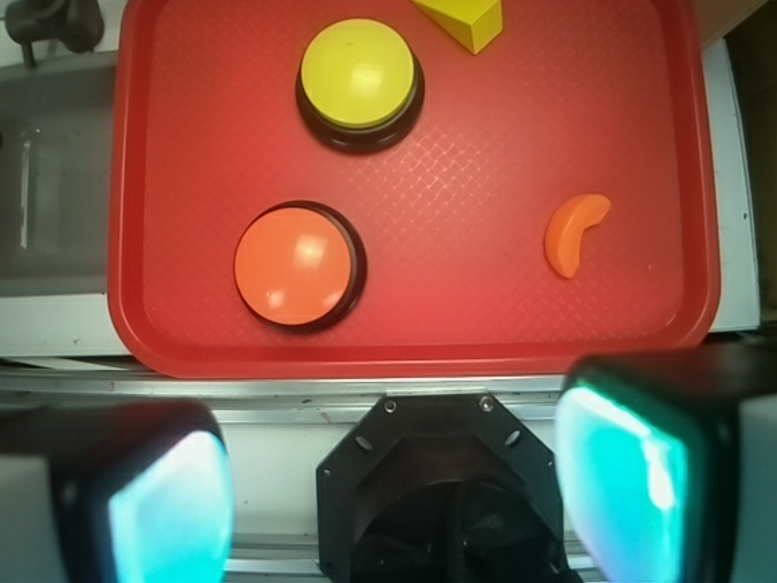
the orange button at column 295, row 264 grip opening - 0.078 meters
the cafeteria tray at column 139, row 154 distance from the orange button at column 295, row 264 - 0.147 meters
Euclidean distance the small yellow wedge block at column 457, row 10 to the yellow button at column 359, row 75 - 0.088 meters
